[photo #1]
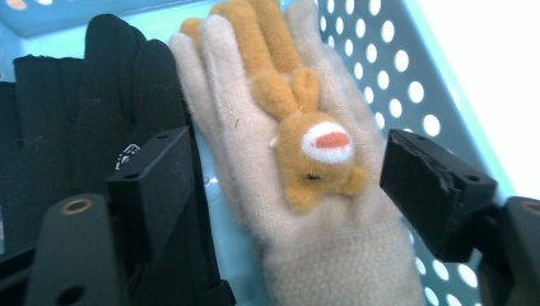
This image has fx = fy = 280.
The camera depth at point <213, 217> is 16 cm.
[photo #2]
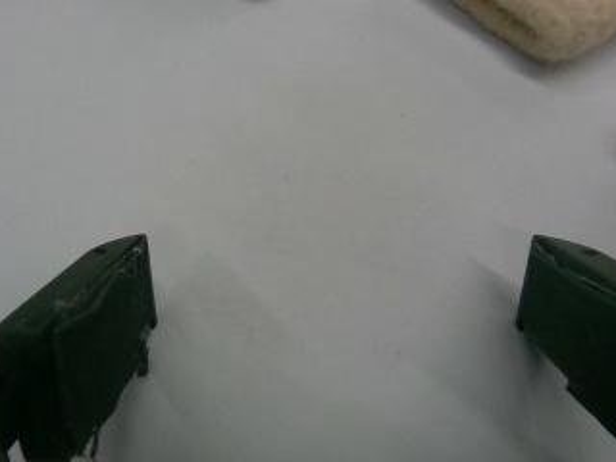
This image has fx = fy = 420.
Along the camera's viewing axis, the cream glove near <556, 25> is 13 cm out.
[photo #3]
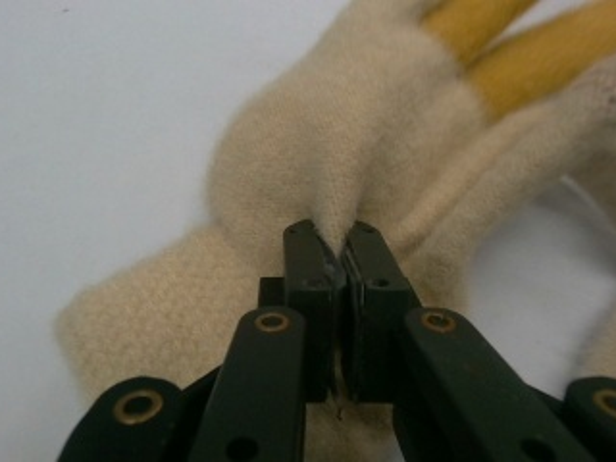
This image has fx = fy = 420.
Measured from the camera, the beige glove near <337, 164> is 10 cm away.
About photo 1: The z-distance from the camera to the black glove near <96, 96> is 14 cm.
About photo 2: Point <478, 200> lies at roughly 12 cm from the camera.
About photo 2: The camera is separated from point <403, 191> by 12 cm.
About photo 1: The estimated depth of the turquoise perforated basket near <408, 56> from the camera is 11 cm.
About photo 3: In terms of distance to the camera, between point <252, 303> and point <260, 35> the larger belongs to point <260, 35>.
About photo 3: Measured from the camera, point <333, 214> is 10 cm away.
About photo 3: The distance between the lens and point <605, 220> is 11 cm.
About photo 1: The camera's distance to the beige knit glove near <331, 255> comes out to 12 cm.
